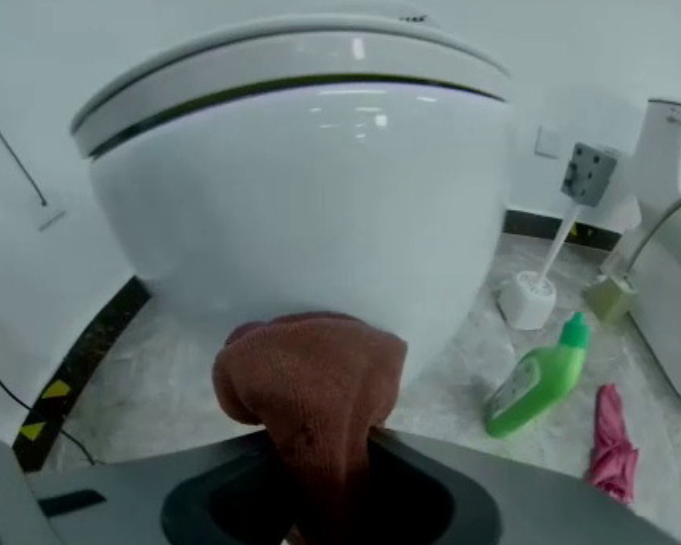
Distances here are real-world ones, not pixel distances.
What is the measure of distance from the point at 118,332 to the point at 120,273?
170 millimetres

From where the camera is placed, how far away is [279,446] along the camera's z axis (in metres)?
0.068

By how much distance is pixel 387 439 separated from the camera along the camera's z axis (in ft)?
0.246

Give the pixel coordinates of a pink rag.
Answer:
(611,437)

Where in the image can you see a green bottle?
[533,380]

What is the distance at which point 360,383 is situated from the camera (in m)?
0.086

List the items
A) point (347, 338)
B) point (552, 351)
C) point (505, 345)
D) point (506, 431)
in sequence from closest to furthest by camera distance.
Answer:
point (347, 338) < point (552, 351) < point (506, 431) < point (505, 345)

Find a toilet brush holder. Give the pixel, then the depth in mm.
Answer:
[530,295], 430 mm

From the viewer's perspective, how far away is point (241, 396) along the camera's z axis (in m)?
0.079

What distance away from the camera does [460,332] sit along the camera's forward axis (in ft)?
1.552

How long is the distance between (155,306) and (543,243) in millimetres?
1358

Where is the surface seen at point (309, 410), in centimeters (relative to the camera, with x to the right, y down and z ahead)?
(-1.1, 4.6, 7.1)

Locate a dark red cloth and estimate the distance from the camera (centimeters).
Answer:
(317, 389), 7.7 centimeters

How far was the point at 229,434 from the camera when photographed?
328mm

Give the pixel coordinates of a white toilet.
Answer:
(309, 160)

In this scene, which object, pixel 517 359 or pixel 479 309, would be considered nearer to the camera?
pixel 517 359

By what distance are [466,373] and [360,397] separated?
16.28 inches

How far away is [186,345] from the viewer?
19.43 inches

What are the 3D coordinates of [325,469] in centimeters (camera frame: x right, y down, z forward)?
(-0.5, 6.5, 6.4)

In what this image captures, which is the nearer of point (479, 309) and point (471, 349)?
point (471, 349)

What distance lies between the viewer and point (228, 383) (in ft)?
0.276

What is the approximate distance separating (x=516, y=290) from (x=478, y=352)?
169 mm
